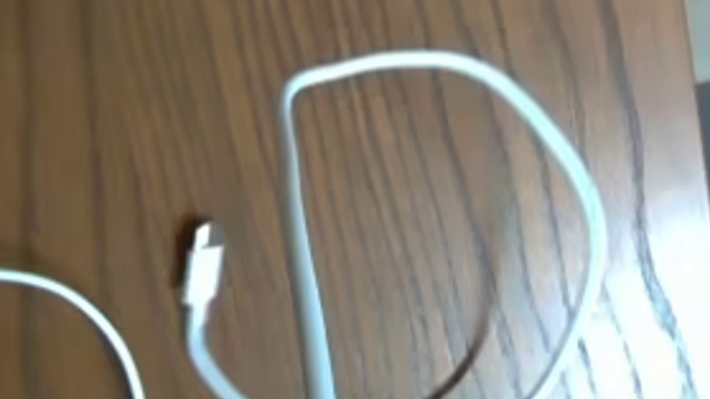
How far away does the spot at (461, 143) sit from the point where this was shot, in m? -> 0.252 metres
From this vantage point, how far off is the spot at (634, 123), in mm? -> 258 millimetres
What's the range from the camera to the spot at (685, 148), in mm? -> 260 millimetres
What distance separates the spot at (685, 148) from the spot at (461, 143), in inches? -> 2.8 inches
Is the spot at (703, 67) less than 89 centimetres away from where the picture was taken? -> no
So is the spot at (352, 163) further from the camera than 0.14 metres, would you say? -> yes
